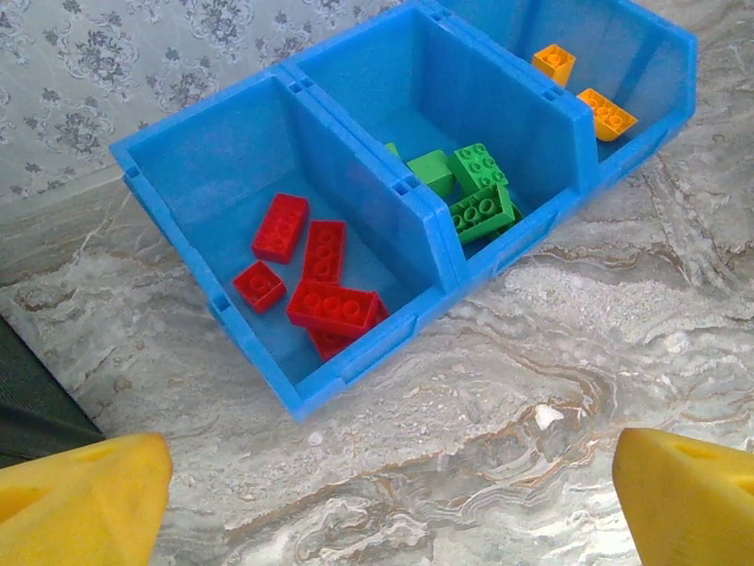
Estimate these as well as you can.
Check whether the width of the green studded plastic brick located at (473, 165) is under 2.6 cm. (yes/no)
no
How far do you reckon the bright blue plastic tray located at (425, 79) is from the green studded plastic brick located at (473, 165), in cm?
about 12 cm
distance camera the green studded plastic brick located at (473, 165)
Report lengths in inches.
about 16 in
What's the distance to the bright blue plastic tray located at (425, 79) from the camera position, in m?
about 0.46 m
